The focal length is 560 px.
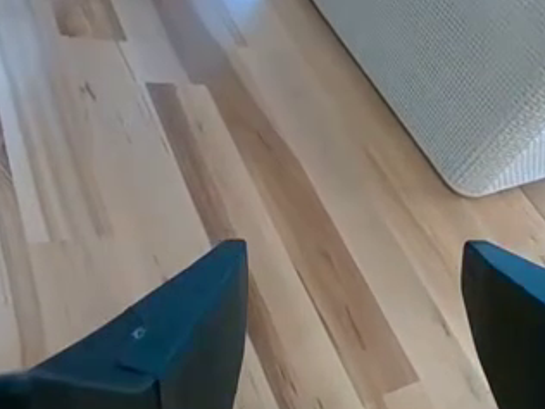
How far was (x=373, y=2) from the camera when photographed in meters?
0.452

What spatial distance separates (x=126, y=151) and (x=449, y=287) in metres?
0.221

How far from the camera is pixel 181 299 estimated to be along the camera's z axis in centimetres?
8.0

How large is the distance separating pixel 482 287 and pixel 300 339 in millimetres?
205

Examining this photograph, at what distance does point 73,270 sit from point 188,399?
21.2cm

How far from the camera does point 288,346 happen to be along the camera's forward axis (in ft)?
0.940

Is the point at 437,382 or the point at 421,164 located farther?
the point at 421,164

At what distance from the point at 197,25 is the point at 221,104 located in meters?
0.093

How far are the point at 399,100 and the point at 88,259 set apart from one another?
11.39 inches

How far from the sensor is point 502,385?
3.46 inches

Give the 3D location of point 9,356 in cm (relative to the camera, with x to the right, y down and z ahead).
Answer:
(-10.4, 6.0, 23.3)

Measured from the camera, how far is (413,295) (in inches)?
13.66

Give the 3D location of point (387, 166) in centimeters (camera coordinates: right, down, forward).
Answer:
(8.8, -2.9, 42.1)

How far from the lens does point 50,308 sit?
25.2cm

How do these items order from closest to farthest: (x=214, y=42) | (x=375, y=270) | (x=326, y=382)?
1. (x=326, y=382)
2. (x=375, y=270)
3. (x=214, y=42)

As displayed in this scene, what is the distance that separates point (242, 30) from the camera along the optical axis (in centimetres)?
46.0

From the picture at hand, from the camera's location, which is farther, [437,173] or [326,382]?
[437,173]

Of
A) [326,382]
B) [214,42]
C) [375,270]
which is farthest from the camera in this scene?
[214,42]

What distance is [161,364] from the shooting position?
0.206 feet

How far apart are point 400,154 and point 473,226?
7.9 cm

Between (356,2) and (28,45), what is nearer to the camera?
(28,45)

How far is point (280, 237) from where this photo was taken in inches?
13.04

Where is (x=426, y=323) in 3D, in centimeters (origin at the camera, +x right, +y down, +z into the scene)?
(9.4, 7.2, 33.7)
